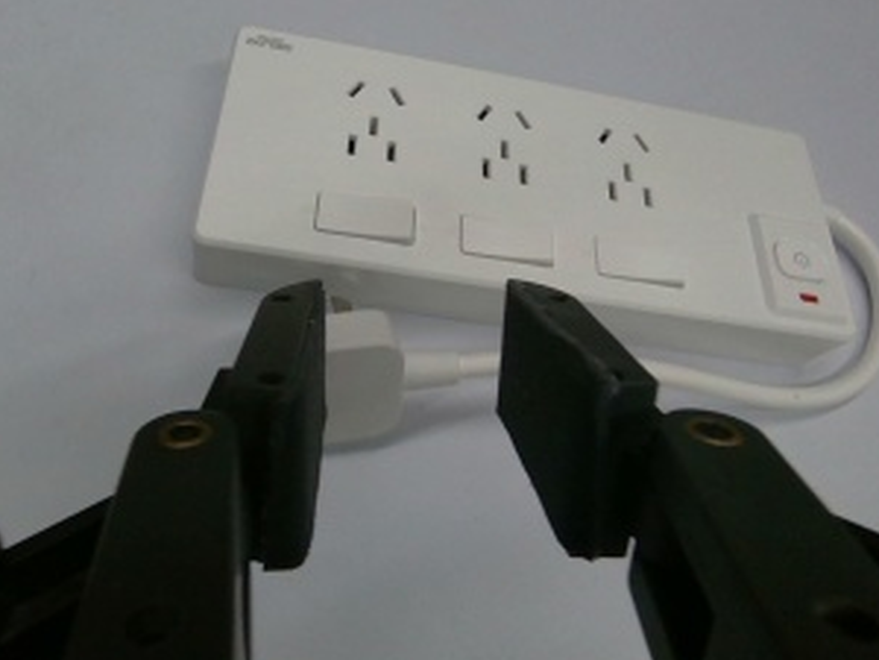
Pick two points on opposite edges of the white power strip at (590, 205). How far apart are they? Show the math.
True span ≈ 20.9 cm
Edges: (211, 152), (829, 240)
Apparent span = √((829 - 211)² + (240 - 152)²) = 624 px
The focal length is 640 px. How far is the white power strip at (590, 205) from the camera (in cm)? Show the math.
Distance from the camera = focal length × true span / apparent span = 640 × 20.9 / 624 = 21.4 cm
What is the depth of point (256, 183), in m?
0.189
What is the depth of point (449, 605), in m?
0.175
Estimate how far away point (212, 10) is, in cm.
24.6
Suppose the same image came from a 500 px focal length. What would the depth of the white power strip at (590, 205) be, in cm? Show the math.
Distance from the camera = focal length × true span / apparent span = 500 × 20.9 / 624 = 16.7 cm
